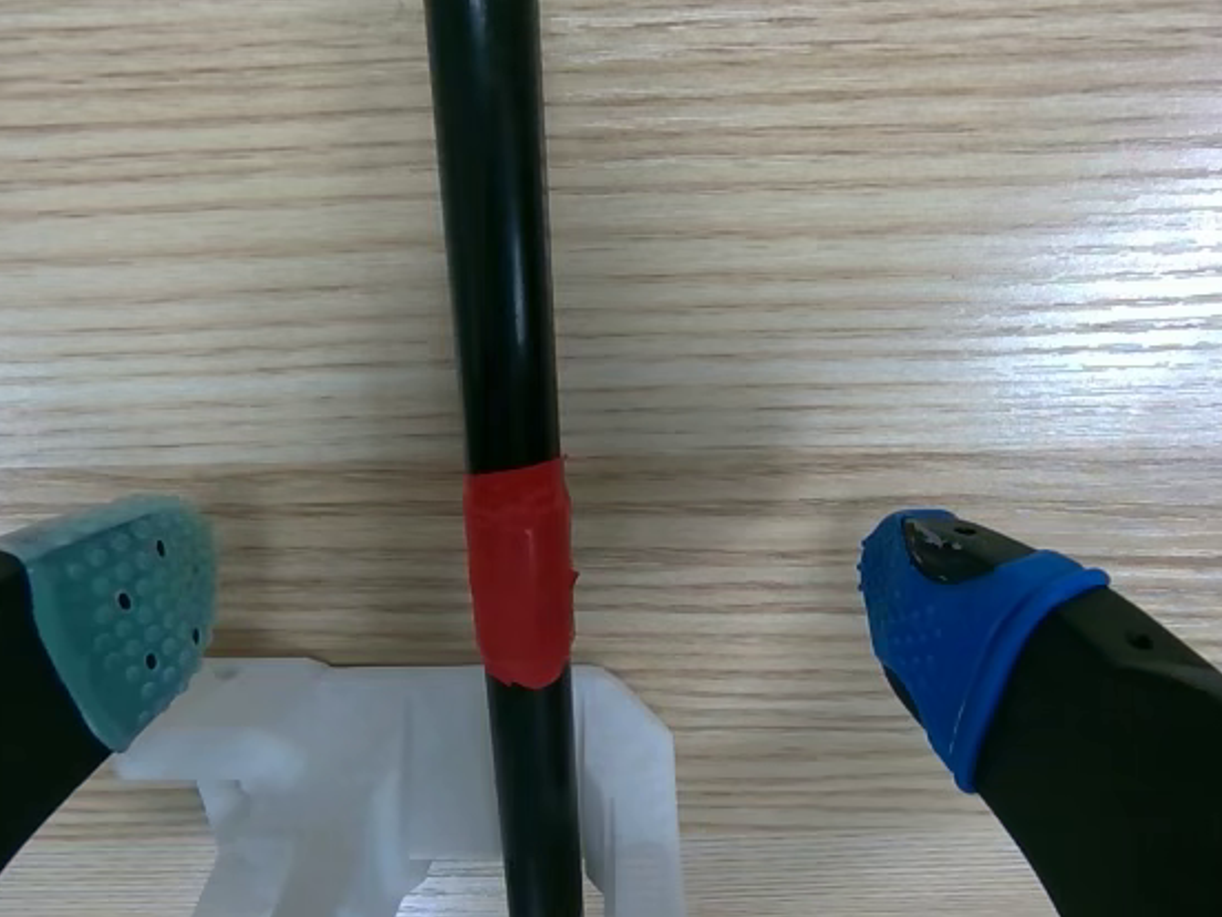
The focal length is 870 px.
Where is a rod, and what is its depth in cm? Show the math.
Pixel: (492, 249)
Edges: (465, 516), (567, 509)
Apparent size = sqrt((567 - 465)^2 + (516 - 509)^2) = 102 px
Real size ≈ 1.2 cm
Distance from the camera = focal length * real size / apparent size = 870 * 1.2 / 102 = 10.2 cm
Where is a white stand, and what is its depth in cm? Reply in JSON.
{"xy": [342, 800], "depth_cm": 13.2}
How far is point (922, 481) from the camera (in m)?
0.140
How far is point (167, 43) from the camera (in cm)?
11.0
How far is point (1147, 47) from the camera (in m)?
0.110
